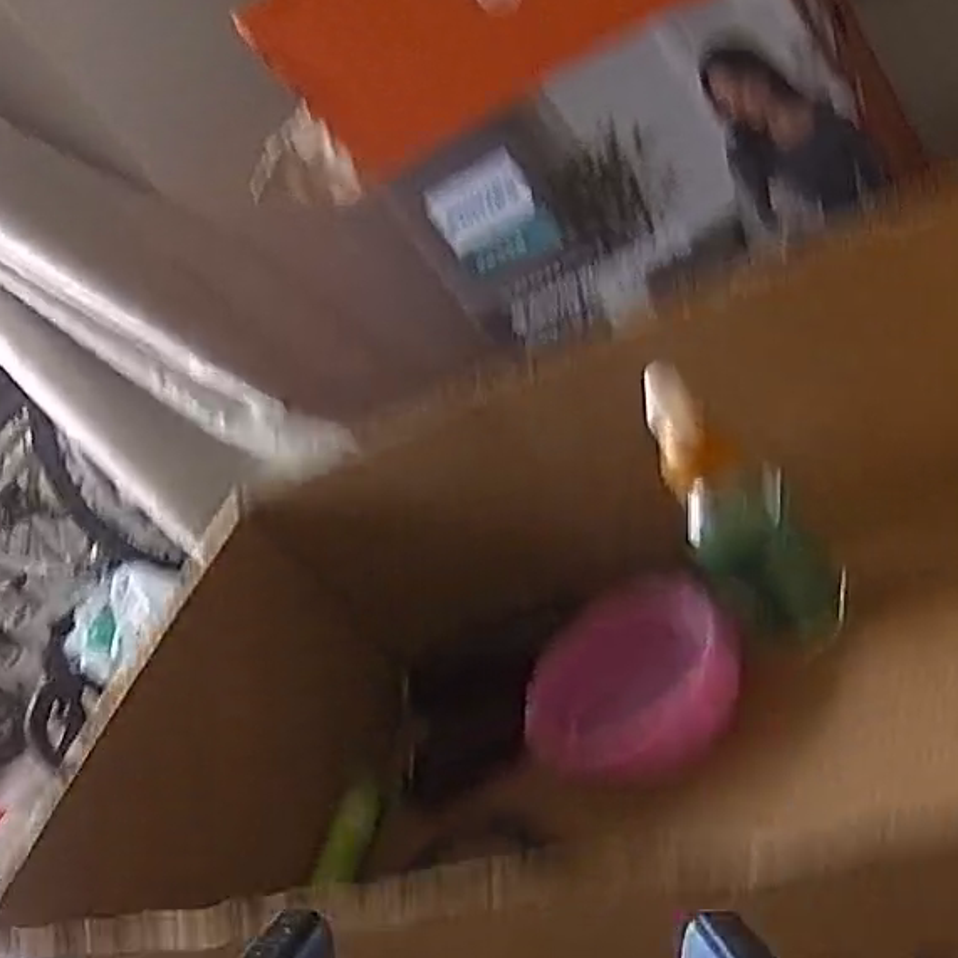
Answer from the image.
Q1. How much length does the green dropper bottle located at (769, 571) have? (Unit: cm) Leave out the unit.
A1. 10.5

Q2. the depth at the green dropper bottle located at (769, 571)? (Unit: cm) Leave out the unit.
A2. 39.4

